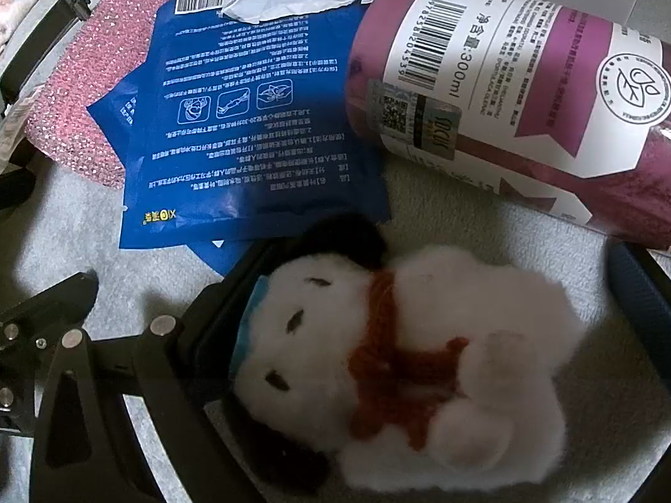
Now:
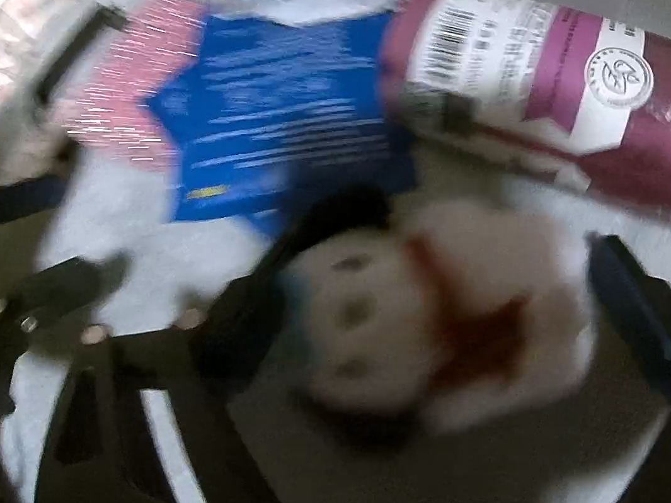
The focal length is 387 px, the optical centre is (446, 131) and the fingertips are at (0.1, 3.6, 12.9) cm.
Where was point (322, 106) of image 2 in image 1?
[282, 118]
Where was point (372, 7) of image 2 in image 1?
[342, 0]
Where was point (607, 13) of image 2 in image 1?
[611, 16]
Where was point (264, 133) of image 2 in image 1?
[221, 149]
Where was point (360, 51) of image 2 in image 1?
[326, 52]
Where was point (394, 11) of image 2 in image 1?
[368, 4]
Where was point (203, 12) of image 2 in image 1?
[165, 6]
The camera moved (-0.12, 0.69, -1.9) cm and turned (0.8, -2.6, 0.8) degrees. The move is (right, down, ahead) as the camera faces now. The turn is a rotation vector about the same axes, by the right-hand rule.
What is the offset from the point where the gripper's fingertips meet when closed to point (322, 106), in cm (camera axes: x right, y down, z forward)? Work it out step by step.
In image 1: (282, 118)
Lens distortion: too large to triangulate
Depth ≈ 14.3 cm
Right of the camera ≈ -4.8 cm
Down from the camera ≈ -0.9 cm
Offset = (right, down, depth) − fingertips = (-4.8, -0.9, 14.3) − (0.1, 3.6, 12.9) = (-4.9, -4.5, 1.4) cm
Between the fingers? no
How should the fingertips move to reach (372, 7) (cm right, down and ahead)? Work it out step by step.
In image 1: (342, 0)
Lens distortion: too large to triangulate
Depth ≈ 17.0 cm
Right of the camera ≈ -3.4 cm
Down from the camera ≈ -5.7 cm
Offset = (right, down, depth) − fingertips = (-3.4, -5.7, 17.0) − (0.1, 3.6, 12.9) = (-3.5, -9.3, 4.1) cm
Between the fingers? no
